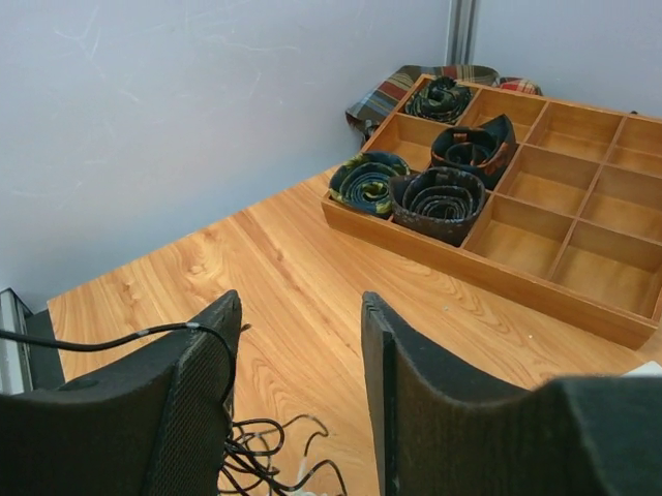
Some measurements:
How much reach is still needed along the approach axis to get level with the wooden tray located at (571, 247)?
22.1 centimetres
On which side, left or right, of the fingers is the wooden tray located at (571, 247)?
right
